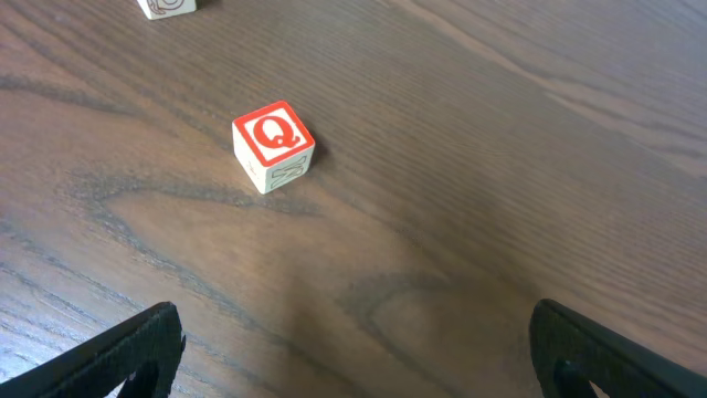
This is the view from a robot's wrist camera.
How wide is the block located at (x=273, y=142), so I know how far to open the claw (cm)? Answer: 3.7 cm
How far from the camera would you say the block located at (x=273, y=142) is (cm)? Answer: 17.1 cm
